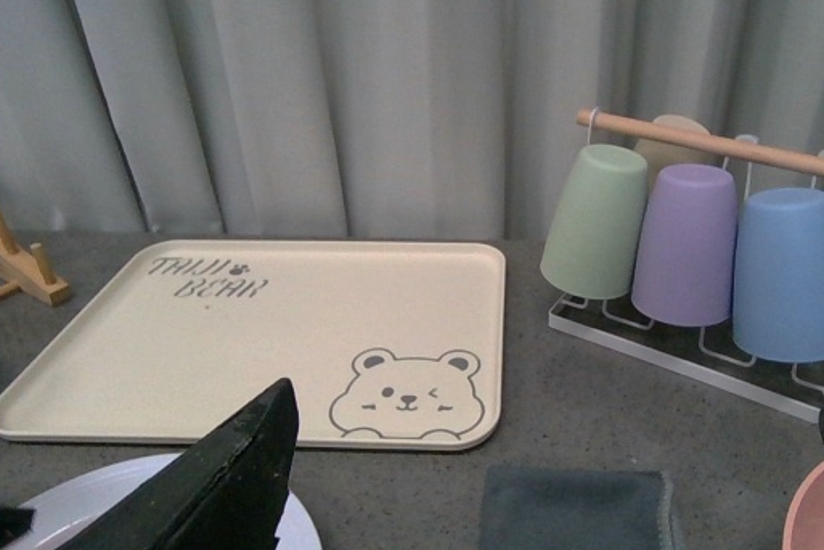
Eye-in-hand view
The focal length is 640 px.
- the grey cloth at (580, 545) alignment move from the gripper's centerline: right: 43 mm, down: 273 mm
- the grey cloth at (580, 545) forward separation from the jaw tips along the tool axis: 166 mm
